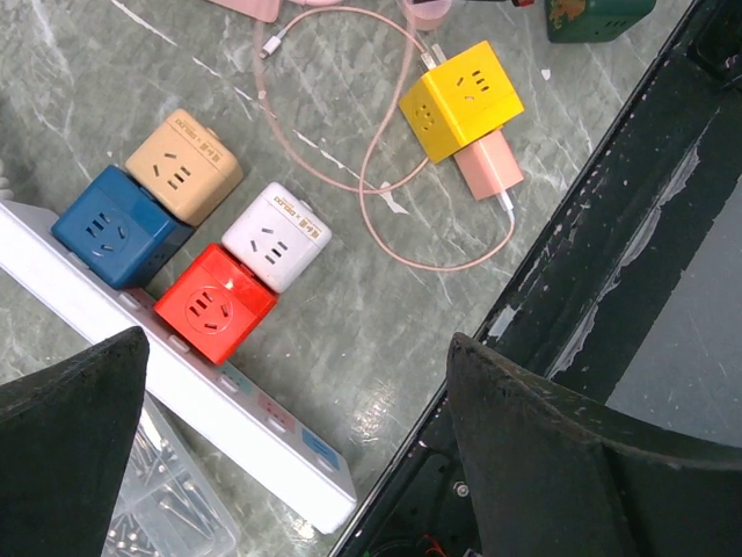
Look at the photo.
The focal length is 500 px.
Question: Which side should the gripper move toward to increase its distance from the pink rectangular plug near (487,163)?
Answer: Left.

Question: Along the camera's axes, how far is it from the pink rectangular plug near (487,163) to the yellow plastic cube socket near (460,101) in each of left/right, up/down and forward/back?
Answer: Left 2.4 cm, up 4.0 cm, back 1.4 cm.

